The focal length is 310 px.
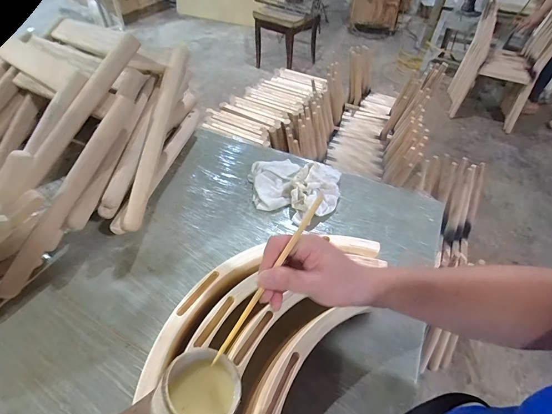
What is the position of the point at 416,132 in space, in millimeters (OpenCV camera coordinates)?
(528, -281, 1171)

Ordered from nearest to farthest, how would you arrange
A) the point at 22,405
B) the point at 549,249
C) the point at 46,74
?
the point at 22,405
the point at 46,74
the point at 549,249

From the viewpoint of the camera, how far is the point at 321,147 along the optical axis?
4.682ft

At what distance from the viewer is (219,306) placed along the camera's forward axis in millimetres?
472

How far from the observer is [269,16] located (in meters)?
2.452

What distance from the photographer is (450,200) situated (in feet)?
3.669

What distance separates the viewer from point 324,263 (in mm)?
296

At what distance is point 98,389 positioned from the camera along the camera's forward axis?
475 millimetres

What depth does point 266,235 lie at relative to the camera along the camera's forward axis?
674 millimetres

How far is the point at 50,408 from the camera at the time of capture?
45.9cm

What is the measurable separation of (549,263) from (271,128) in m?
1.523

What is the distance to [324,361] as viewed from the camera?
0.506 meters

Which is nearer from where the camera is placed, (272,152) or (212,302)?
(212,302)

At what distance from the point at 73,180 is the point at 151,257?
20.6 cm

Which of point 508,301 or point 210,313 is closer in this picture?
point 508,301

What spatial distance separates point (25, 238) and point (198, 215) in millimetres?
321

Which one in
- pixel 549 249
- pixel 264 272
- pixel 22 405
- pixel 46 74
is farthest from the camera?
pixel 549 249

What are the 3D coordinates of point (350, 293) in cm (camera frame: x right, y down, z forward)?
(7.1, 8.2, 29.5)

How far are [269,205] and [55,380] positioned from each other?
19.18 inches

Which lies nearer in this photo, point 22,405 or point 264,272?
point 264,272

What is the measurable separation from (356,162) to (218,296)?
1183 mm

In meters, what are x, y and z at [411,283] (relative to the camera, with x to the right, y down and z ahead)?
(0.136, 0.076, 0.312)

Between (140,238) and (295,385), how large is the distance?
0.420 meters
